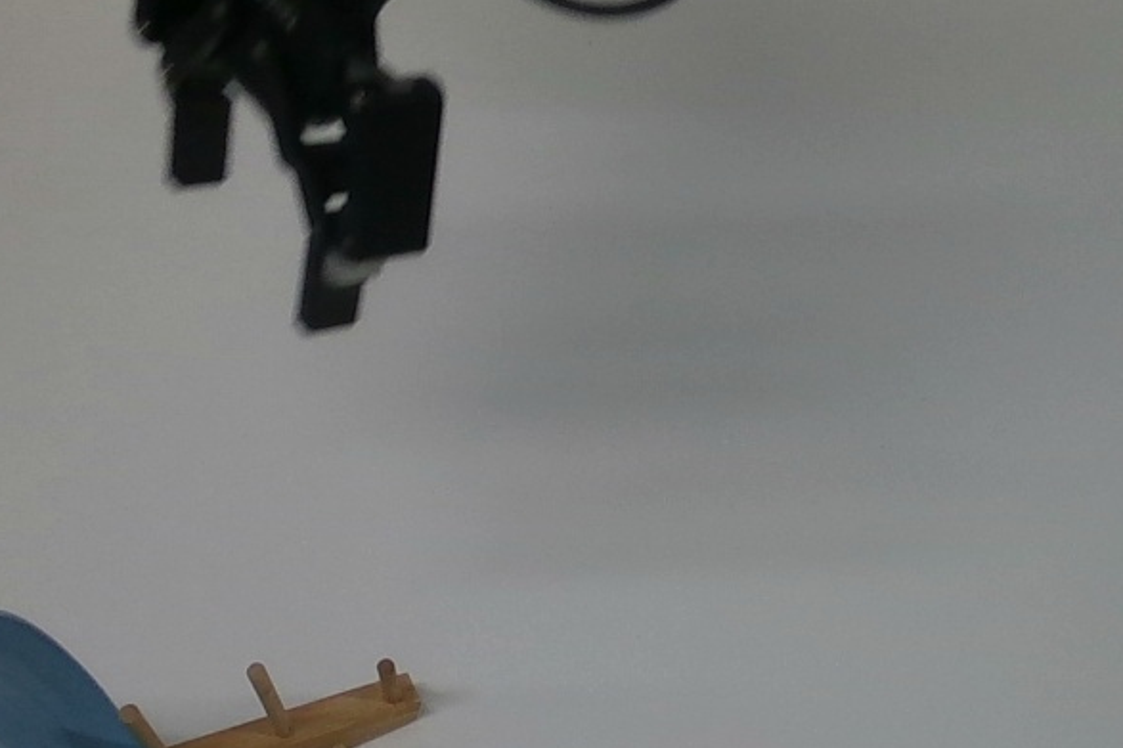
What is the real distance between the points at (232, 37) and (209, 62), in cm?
2.8
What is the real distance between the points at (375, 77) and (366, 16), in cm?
2.5
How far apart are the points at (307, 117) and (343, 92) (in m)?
0.014
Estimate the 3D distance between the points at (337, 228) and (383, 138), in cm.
4.3
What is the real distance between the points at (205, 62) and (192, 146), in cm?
4.4
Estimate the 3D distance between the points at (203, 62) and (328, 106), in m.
0.064
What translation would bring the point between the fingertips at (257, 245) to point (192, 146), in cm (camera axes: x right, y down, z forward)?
-2.5, -3.8, 0.7
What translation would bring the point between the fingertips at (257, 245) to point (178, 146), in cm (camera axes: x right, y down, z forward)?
-2.9, -3.7, 0.3
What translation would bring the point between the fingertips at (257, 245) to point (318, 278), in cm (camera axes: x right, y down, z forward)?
3.0, 1.9, -4.1
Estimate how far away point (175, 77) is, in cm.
59.9
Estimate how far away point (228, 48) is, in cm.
56.8
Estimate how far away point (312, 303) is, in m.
0.579
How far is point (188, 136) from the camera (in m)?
0.617
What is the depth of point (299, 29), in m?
0.531
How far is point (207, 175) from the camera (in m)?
0.634
